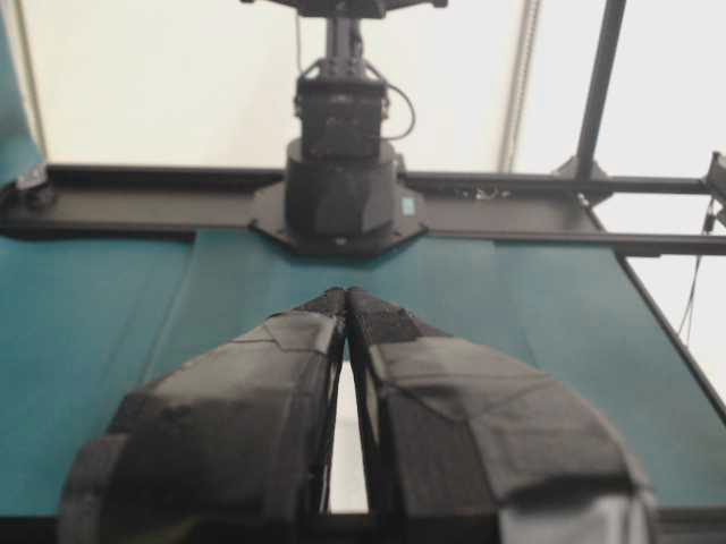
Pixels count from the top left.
Comparing the spot at (444, 211) and the spot at (461, 166), the smaller distance from the camera belongs to the spot at (444, 211).
The spot at (668, 44) sits one hundred twenty-six centimetres from the camera.
Taking depth into account, the spot at (444, 211) and the spot at (48, 277) are forty-four centimetres apart.
Seen from the camera, the spot at (40, 128) lies at a depth of one hundred thirty-eight centimetres.
Of the spot at (28, 41) and the spot at (48, 277), nearest the camera position is the spot at (48, 277).
The spot at (73, 17) has a depth from the camera of one hundred twenty-nine centimetres.
The distance of the spot at (668, 44) from the spot at (40, 128) is about one hundred seventeen centimetres.
